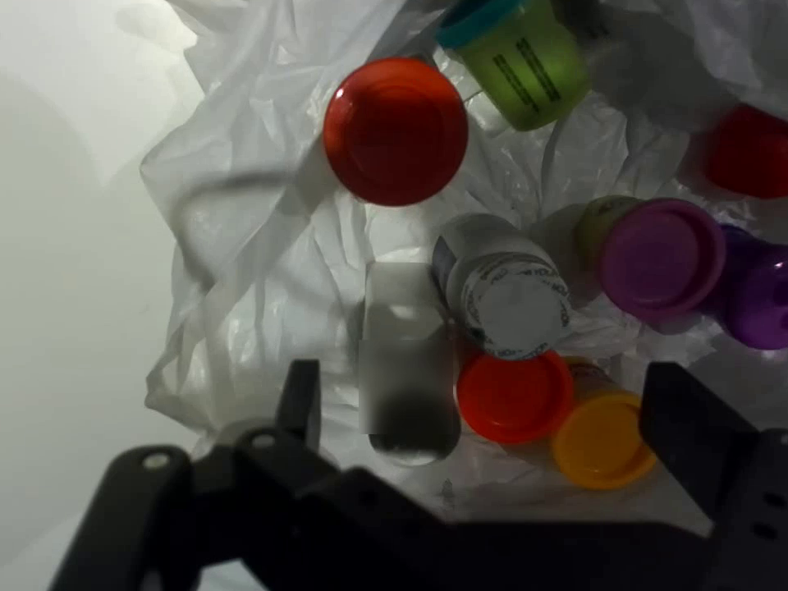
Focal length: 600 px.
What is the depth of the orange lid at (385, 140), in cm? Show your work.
Physical size ≈ 4.2 cm
Edges: (343, 184), (446, 80)
Size in the image = √((446 - 343)² + (184 - 80)²) = 146 px
Depth = focal length · physical size / size in the image = 600 · 4.2 / 146 = 17.3 cm
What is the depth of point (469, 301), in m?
0.23
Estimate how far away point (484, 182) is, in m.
0.29
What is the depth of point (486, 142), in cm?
28.2
